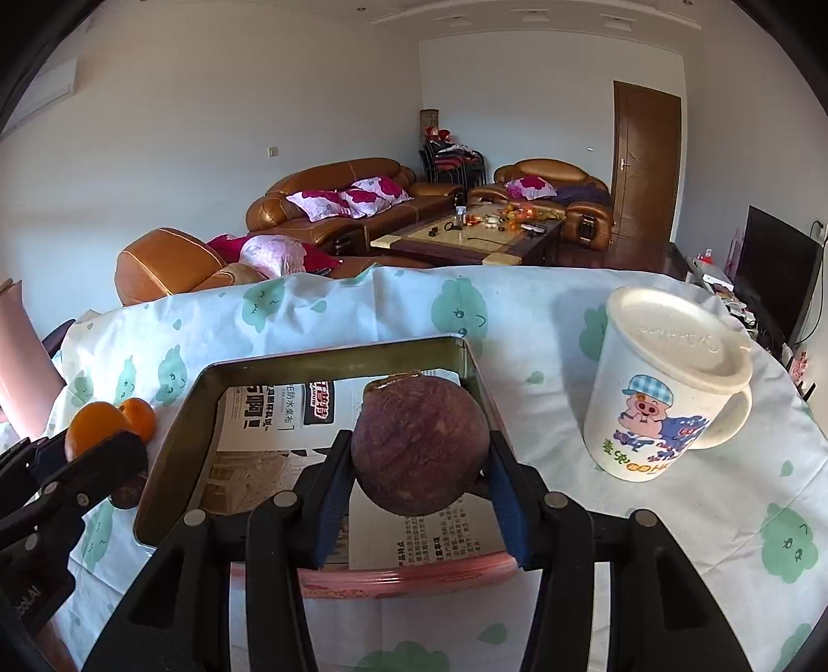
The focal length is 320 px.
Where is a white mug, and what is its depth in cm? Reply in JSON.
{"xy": [671, 367], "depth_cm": 10.6}
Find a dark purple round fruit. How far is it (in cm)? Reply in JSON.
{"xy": [420, 434], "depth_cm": 9.2}
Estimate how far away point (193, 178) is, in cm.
166.9
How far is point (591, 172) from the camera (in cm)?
301.8
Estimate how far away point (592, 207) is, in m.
2.523
